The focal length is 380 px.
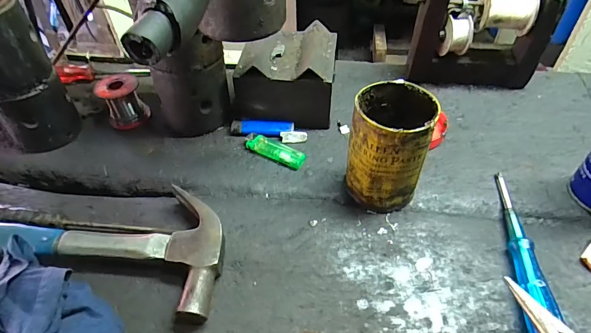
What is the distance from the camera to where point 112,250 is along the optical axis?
0.356m

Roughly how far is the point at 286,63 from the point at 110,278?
1.011ft

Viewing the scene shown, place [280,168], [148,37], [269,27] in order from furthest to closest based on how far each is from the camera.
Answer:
1. [280,168]
2. [269,27]
3. [148,37]

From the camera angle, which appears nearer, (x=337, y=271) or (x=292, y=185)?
(x=337, y=271)

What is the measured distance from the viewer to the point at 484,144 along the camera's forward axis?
1.534 ft

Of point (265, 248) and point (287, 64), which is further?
point (287, 64)

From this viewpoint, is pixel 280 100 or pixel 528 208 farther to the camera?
pixel 280 100

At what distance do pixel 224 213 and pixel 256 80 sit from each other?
16.3cm

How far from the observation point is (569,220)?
39.3 centimetres

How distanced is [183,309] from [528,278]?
0.977ft

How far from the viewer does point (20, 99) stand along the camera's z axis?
420mm

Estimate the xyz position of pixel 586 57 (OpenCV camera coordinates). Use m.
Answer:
(0.555, -0.208, 0.720)

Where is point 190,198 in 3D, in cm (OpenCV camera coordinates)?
(-10.5, 3.2, 38.0)

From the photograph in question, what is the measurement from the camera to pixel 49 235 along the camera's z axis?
1.212 feet

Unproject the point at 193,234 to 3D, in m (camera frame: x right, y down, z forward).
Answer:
(-0.098, 0.065, 0.360)

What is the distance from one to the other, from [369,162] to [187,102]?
23.4 cm

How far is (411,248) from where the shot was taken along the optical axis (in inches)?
14.48

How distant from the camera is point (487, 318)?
323 mm

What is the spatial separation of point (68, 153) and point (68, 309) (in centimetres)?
24.0

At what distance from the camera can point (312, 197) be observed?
1.363 feet

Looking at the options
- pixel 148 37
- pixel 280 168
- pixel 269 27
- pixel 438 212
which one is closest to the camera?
pixel 148 37

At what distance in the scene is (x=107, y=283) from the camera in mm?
357

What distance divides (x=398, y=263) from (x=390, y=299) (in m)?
0.037
